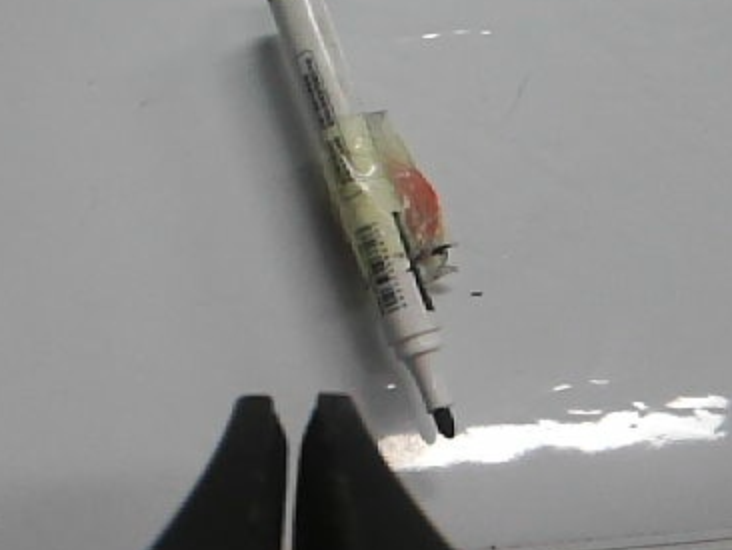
Depth of the spot at 213,205 from the viewer? In mm, please. Leave out the unit. 280
What's the spatial distance between the spot at 263,31 and the spot at 249,295? In mm, please. Leave out the unit. 82
Looking at this photo, what's the depth of the spot at 649,239? In mm, please. Leave out the unit. 287
If you measured straight from the spot at 649,239 to the spot at 421,163 with a ruler, what would you get? In mm, please. Leave out the unit. 67
